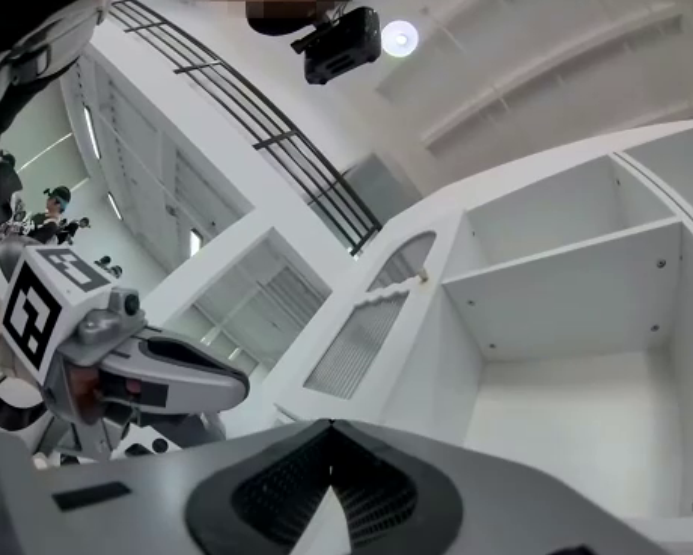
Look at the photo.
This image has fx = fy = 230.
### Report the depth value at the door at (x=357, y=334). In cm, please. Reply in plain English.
Somewhere near 46cm.

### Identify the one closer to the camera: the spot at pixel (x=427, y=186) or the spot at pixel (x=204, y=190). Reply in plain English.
Going with the spot at pixel (x=204, y=190).

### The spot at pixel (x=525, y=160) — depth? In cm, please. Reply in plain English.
About 125cm from the camera.

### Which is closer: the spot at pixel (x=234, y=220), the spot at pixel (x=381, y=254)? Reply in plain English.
It looks like the spot at pixel (x=381, y=254) is nearer.

